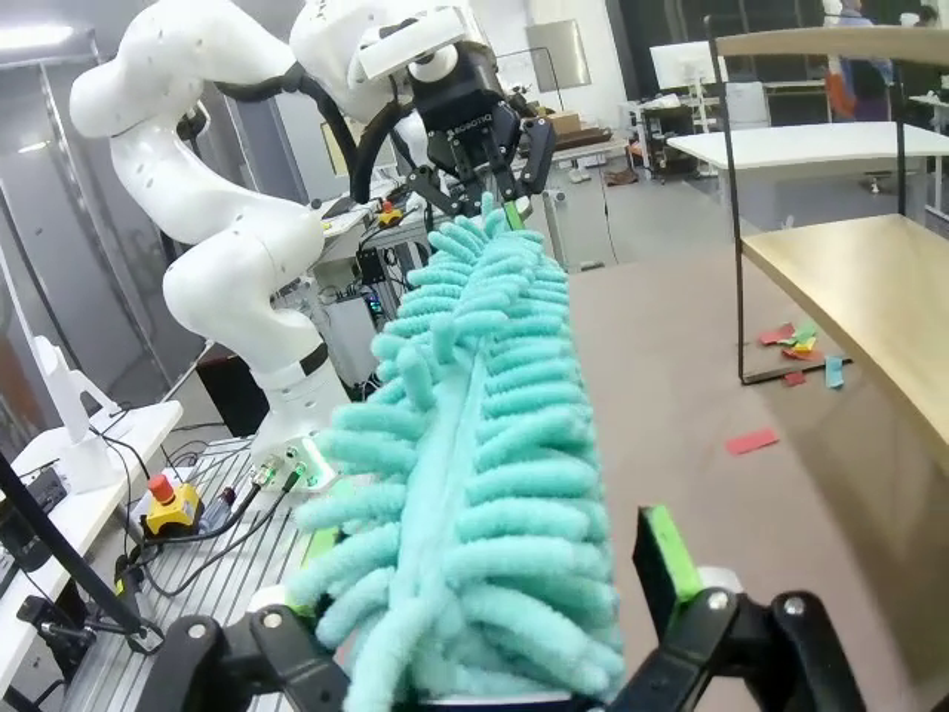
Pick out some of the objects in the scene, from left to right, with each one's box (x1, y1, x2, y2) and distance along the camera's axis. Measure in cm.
- white desk: [0, 400, 182, 693]; 67.6 cm
- white desk: [317, 197, 371, 243]; 214.7 cm
- white desk: [317, 212, 443, 264]; 235.3 cm
- cardboard box: [547, 111, 581, 136]; 203.1 cm
- white desk: [553, 139, 629, 166]; 182.4 cm
- white computer monitor: [651, 42, 728, 89]; 445.7 cm
- white desk: [669, 122, 949, 222]; 128.4 cm
- red paper scrap: [725, 429, 778, 455]; 44.0 cm
- wooden shelf: [743, 215, 949, 467]; 30.7 cm
- red paper scrap: [759, 323, 796, 346]; 56.5 cm
- green paper scrap: [793, 322, 817, 344]; 55.0 cm
- green paper scrap: [824, 356, 844, 390]; 48.7 cm

